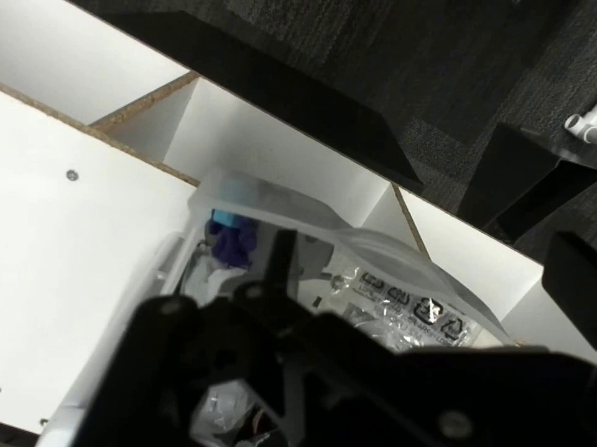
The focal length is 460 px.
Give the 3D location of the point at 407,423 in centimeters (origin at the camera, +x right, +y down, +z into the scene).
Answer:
(1.6, 3.0, 6.8)

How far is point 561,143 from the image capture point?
108.6cm

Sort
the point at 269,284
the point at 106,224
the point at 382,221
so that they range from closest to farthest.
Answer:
the point at 269,284, the point at 106,224, the point at 382,221

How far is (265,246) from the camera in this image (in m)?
0.200

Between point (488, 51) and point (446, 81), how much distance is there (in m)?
0.111

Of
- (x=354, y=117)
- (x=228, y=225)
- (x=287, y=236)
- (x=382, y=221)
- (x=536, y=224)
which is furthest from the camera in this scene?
(x=536, y=224)

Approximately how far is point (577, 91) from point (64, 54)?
3.444 feet

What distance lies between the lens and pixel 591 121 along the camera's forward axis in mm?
1027

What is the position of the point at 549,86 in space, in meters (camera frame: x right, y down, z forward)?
(0.591, -0.324, 1.031)

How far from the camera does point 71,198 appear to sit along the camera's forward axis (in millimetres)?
336

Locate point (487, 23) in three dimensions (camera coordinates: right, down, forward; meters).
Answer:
(0.419, -0.443, 0.979)

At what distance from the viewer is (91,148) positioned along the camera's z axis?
1.050 feet

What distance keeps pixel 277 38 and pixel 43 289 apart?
809mm

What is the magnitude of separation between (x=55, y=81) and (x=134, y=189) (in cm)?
35.8

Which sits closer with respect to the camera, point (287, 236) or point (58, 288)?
point (287, 236)

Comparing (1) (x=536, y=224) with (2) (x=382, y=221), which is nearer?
(2) (x=382, y=221)

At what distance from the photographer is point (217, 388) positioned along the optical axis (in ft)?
0.785

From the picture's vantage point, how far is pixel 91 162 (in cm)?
32.4

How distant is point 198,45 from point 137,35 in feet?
0.458

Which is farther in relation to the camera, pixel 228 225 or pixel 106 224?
pixel 106 224

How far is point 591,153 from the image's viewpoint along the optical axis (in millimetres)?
1099

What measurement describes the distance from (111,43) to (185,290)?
475 millimetres

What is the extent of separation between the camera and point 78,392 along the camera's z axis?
0.203m
